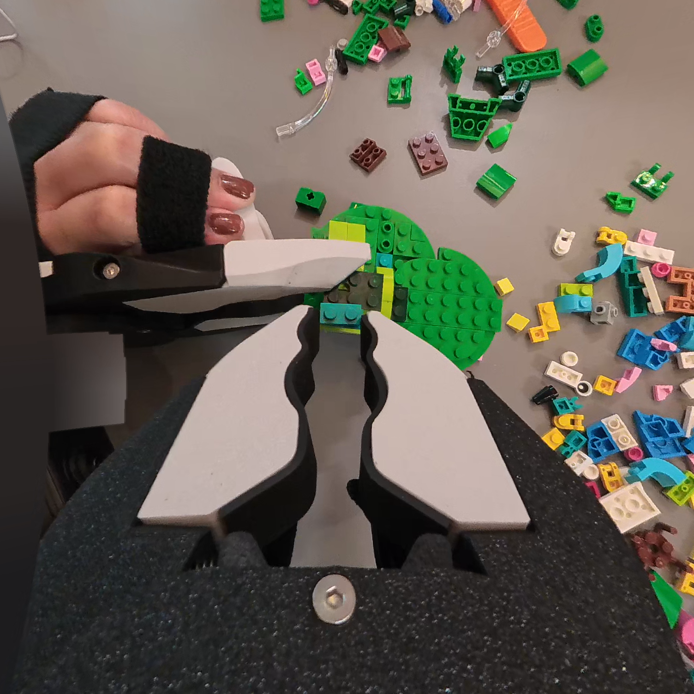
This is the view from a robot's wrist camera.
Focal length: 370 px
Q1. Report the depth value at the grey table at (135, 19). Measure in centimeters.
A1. about 26.3 cm

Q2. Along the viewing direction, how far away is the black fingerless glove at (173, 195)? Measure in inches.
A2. about 5.0 in

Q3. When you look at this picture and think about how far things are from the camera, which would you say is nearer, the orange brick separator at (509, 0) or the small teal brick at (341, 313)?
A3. the small teal brick

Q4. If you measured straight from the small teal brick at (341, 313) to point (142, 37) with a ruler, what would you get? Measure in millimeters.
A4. about 279 mm

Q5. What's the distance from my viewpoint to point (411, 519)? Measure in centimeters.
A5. about 6.8 cm

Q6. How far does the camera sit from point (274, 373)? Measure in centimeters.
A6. about 9.4 cm

